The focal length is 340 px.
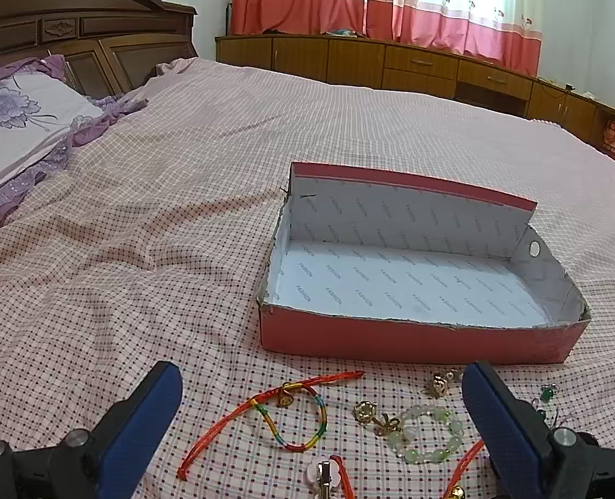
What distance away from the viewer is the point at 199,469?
6.11 inches

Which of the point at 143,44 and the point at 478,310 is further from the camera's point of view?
the point at 143,44

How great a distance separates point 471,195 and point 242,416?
0.290m

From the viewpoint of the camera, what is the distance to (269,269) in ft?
0.804

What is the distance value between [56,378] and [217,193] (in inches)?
11.55

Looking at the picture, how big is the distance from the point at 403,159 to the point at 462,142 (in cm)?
26.0

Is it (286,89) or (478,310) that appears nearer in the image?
(478,310)

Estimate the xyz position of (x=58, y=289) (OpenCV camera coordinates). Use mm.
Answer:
(-242, 34, 261)

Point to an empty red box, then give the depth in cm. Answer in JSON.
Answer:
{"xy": [413, 343], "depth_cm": 21.3}

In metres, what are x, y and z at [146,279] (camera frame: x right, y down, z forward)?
(-0.148, 0.026, 0.287)

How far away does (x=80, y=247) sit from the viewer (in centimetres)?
32.2

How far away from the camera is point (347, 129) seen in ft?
2.353

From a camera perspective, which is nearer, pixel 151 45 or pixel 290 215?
pixel 290 215

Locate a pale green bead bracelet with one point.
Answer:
(426,434)

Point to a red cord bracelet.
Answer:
[289, 415]

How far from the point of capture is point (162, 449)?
160 millimetres

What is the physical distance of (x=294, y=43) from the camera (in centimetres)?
193.2

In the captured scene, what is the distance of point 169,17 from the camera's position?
1250 mm

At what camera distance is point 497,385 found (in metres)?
0.082

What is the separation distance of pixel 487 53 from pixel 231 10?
6.330ft
